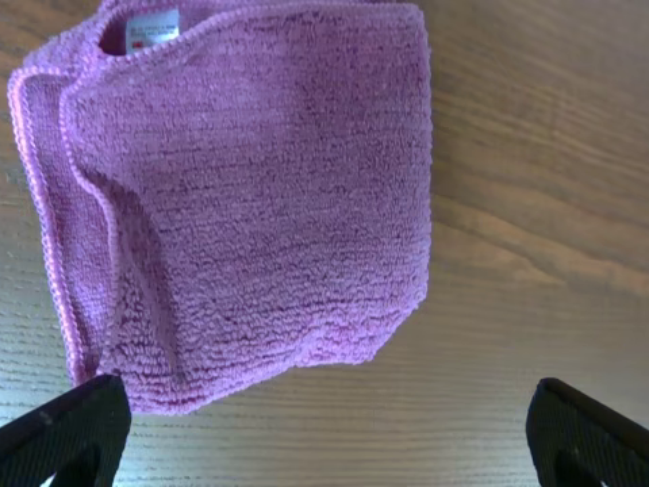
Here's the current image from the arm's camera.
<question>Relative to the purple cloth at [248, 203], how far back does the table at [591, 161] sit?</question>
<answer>0.11 m</answer>
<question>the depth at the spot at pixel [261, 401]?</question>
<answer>0.20 m</answer>
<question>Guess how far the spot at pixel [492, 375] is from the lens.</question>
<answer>0.25 m</answer>
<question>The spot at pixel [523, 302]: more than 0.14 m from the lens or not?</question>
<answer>yes</answer>
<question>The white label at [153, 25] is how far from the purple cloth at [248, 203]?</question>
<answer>0.07 m</answer>
